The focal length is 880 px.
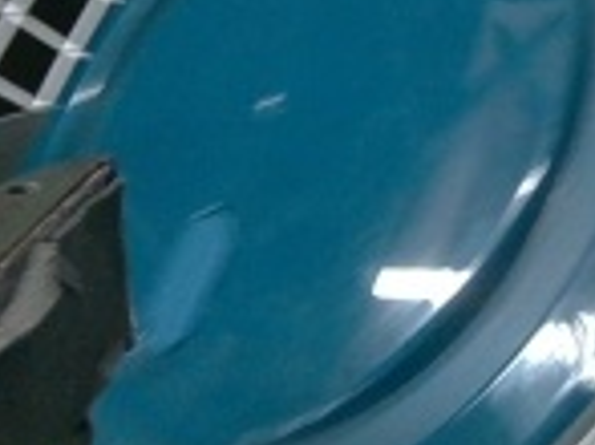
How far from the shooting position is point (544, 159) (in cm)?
11.1

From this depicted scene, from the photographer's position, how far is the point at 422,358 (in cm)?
11.5

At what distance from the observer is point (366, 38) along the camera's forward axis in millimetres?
146

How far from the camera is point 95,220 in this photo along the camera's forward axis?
0.305 feet
